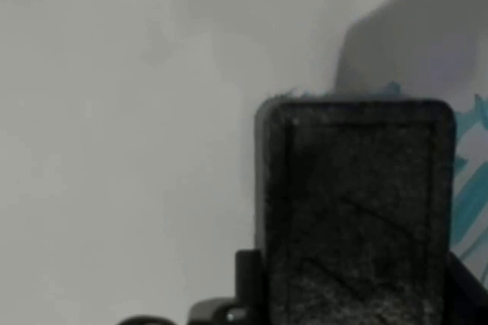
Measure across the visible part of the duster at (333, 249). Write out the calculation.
Real size ≈ 4.8 cm
Edges: (259, 246), (446, 256)
Size in pixels = sqrt((446 - 259)^2 + (256 - 246)^2) = 187 px
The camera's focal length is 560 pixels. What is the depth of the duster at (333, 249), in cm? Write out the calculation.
Depth = focal length * real size / size in pixels = 560 * 4.8 / 187 = 14.4 cm
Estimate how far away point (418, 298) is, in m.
0.14
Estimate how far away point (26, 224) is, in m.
0.18
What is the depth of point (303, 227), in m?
0.14
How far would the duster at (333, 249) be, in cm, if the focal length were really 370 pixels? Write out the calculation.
Depth = focal length * real size / size in pixels = 370 * 4.8 / 187 = 9.5 cm
